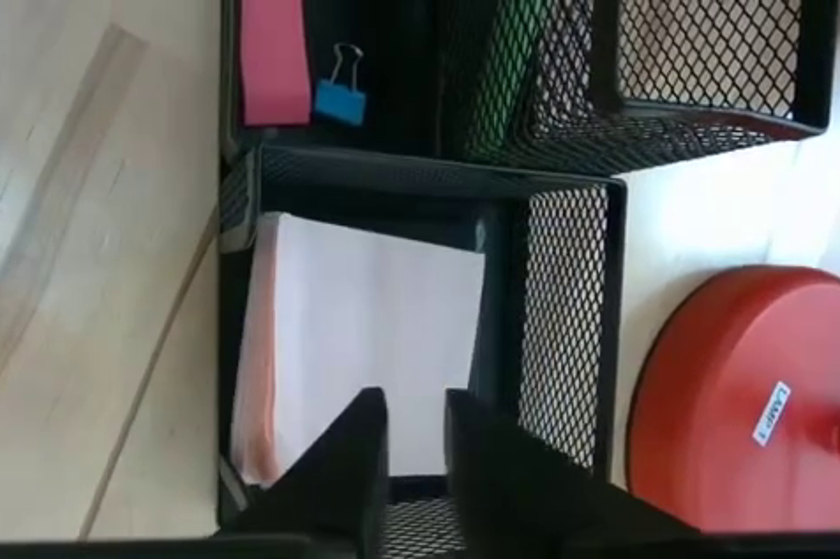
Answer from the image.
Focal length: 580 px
Say how the jaws should travel, in their own frame, to arrive at the organizer at (600, 87). Roughly is fine.
Answer:
3 cm right, 6 cm up and 2 cm forward, gripper frame.
How far is the small blue clip from where the fingertips are? Roughly is fine.
Answer:
roughly 10 cm
